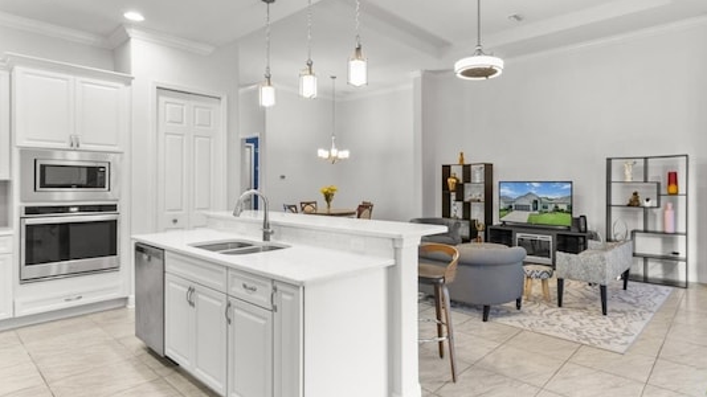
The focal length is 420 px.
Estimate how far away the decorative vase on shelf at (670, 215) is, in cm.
526.2
